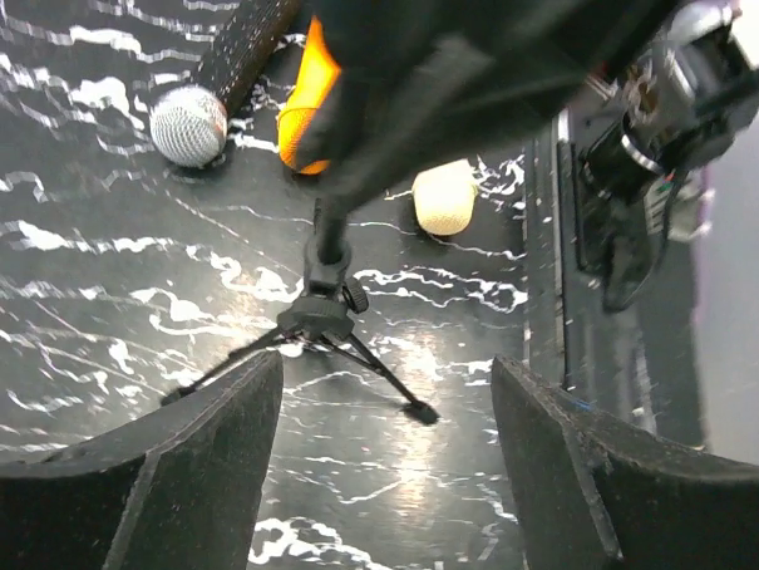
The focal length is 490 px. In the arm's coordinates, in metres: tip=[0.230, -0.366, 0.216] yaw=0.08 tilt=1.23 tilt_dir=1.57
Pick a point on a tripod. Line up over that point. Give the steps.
Tripod: at (320, 320)
Spot straight below the gripper: (322, 431)
Error right in the picture ≈ -0.017 m
Error up in the picture ≈ 0.028 m
Picture right, in the arm's axes = (cos(yaw), sin(yaw)) = (cos(0.08), sin(0.08)) = (0.997, 0.080)
Picture up, in the arm's axes = (-sin(yaw), cos(yaw)) = (-0.080, 0.997)
Move = error right × picture right + error up × picture up = -0.017 × (0.997, 0.080) + 0.028 × (-0.080, 0.997) = (-0.019, 0.027) m
Target = tip + move = (0.230, -0.366) + (-0.019, 0.027) = (0.211, -0.339) m
Distance to move = √((-0.019)² + 0.027²) = 0.033 m
Lined up to begin with (within 0.02 m)? 0.033 ≥ 0.02, so no
